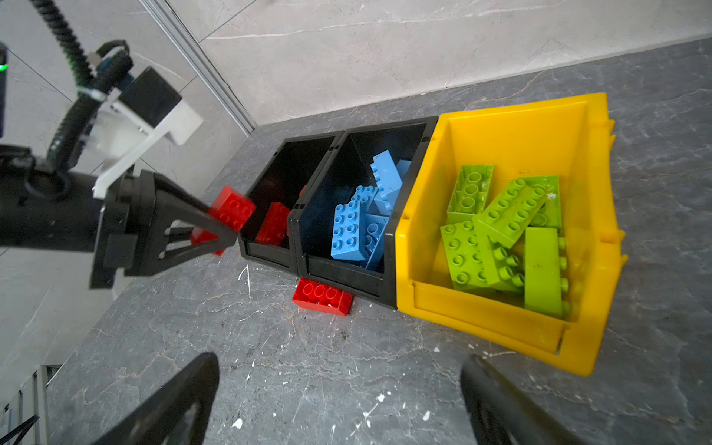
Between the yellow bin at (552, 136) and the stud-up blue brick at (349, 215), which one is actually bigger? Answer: yellow bin
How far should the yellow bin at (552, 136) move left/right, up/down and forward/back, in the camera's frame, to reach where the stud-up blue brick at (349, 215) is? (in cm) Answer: 17.7 left / 6.4 down / 5.5 forward
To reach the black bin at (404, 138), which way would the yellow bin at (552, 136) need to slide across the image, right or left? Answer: left
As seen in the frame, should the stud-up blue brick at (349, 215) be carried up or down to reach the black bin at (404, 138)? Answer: up
